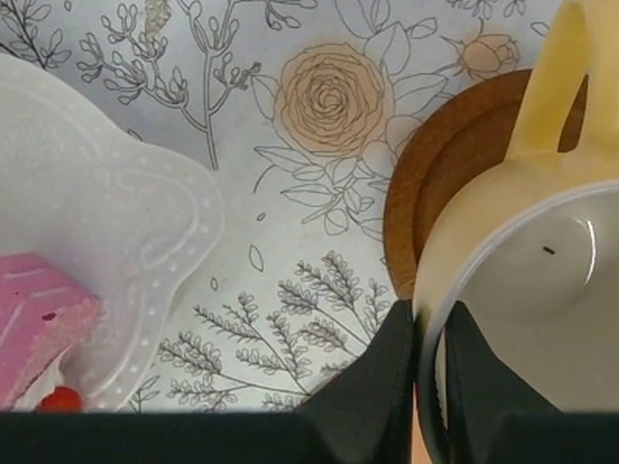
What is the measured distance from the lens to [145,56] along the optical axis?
24.0cm

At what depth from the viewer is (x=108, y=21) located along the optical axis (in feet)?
0.79

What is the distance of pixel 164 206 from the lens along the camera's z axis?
0.761 ft

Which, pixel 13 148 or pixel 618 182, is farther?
pixel 13 148

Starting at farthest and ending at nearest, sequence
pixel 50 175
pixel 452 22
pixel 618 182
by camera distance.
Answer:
pixel 50 175, pixel 452 22, pixel 618 182

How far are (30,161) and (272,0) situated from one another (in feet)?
0.32

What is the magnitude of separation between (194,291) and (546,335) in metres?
0.13

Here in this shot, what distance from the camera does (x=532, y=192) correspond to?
0.12 metres

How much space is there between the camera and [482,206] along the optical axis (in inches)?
5.30

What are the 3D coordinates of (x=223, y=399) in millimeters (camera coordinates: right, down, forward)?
(-30, 61, 256)

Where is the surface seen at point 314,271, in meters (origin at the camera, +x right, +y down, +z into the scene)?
(0.003, 0.014, 0.244)

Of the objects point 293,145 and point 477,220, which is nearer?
point 477,220

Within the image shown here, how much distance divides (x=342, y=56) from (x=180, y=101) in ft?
0.19

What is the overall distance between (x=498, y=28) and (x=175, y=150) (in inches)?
4.67

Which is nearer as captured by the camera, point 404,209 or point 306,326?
point 404,209

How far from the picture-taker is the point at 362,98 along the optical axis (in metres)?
0.23

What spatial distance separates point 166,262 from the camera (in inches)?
9.15

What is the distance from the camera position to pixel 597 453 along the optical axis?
1.22 inches

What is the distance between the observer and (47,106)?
0.752 feet

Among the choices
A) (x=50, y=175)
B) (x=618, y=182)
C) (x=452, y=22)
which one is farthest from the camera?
(x=50, y=175)

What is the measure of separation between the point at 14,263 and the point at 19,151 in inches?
1.46

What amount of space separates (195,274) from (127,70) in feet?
0.24

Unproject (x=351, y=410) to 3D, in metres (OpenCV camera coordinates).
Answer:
(0.006, 0.023, 0.086)
